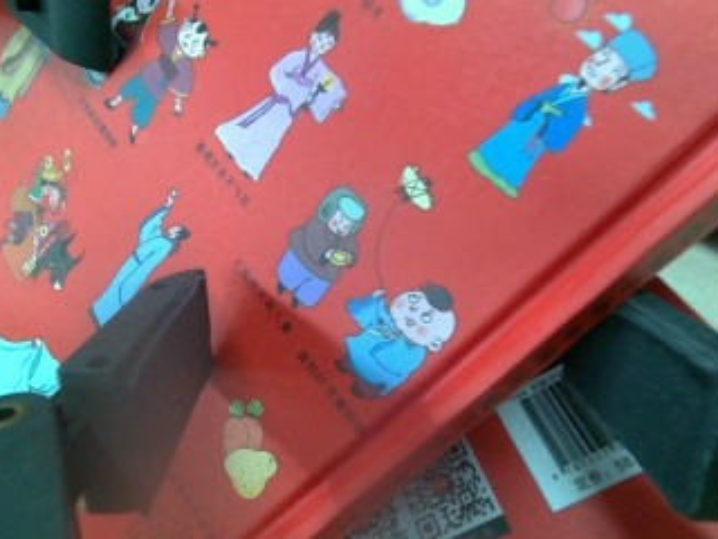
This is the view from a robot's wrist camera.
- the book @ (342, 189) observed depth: 3.8 in
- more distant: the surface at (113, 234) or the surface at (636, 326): The surface at (113, 234)
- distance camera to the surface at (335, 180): 3.8 in
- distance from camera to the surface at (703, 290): 5.6 in
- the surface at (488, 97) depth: 3.4 in
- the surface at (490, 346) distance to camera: 3.3 in
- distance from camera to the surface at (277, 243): 3.9 in
